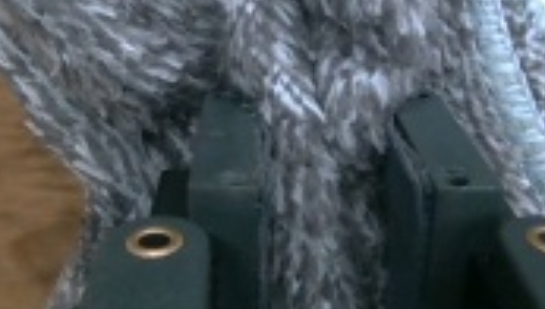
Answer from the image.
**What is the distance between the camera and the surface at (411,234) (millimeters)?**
Close to 80 mm.

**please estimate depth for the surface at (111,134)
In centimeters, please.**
Roughly 10.0 cm from the viewpoint.

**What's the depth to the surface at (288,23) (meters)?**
About 0.093 m.

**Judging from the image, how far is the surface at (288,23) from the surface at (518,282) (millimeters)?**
About 45 mm, straight-line.

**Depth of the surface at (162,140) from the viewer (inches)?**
Close to 4.0 in.

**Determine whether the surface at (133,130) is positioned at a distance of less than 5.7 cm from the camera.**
no

